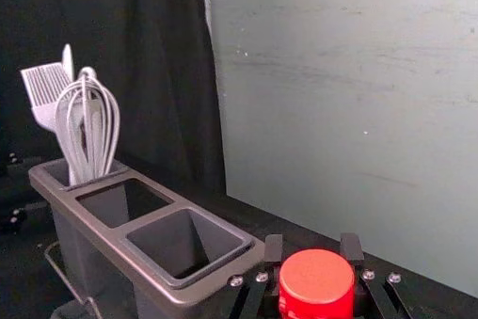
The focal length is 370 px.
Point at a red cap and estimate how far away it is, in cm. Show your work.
Pixel: (315, 277)
Opposite edges: (279, 287), (353, 287)
Apparent size = 353 - 279 = 74 px
Actual size ≈ 2.4 cm
Distance from the camera = focal length × actual size / apparent size = 370 × 2.4 / 74 = 12.0 cm
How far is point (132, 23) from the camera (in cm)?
87.4
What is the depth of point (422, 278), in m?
0.41
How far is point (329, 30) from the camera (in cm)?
75.0
